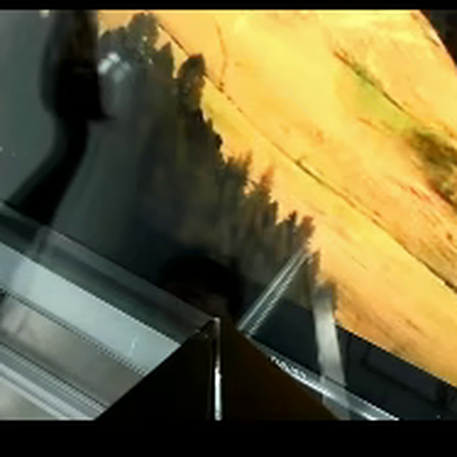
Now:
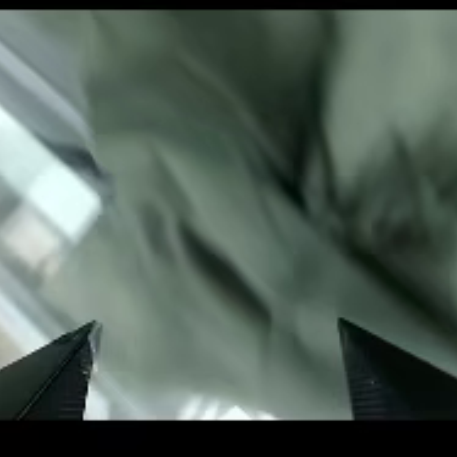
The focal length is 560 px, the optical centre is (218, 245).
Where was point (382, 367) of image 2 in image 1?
on the gripper
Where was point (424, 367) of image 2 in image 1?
on the gripper
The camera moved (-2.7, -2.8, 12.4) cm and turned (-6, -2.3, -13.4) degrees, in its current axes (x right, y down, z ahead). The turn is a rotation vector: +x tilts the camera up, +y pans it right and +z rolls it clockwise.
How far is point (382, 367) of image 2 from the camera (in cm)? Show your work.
Match in image 1: it moves with the camera, so can't triangulate
Depth by eye ≈ 15.6 cm
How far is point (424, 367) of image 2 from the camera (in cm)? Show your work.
Match in image 1: it moves with the camera, so can't triangulate
Depth by eye ≈ 15.3 cm
